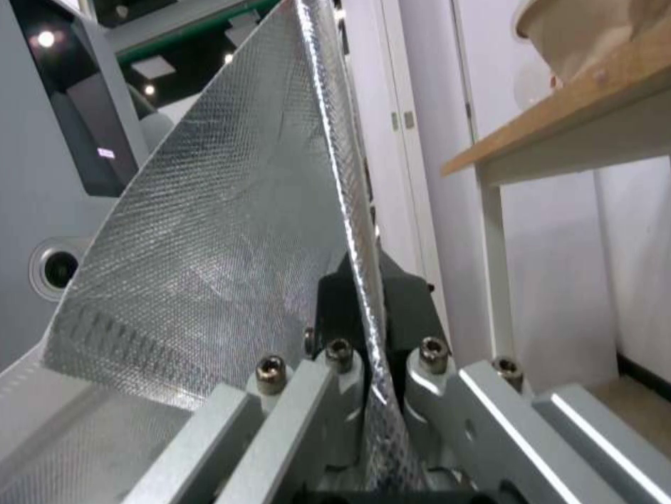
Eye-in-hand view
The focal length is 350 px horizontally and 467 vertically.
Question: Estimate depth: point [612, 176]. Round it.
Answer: approx. 120 centimeters

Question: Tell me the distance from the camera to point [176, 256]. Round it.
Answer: approx. 16 centimeters

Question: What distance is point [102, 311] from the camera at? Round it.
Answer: approx. 14 centimeters

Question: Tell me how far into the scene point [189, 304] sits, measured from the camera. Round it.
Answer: approx. 16 centimeters

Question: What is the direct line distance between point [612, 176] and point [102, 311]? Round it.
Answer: approx. 151 centimeters

